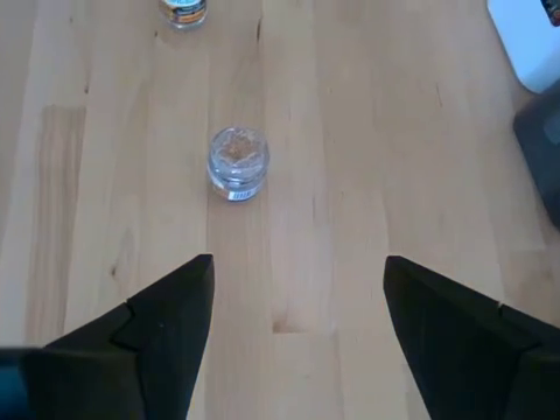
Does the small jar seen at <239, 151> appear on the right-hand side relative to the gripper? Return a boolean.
False
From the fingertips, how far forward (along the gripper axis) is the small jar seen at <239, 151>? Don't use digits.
Fourteen centimetres
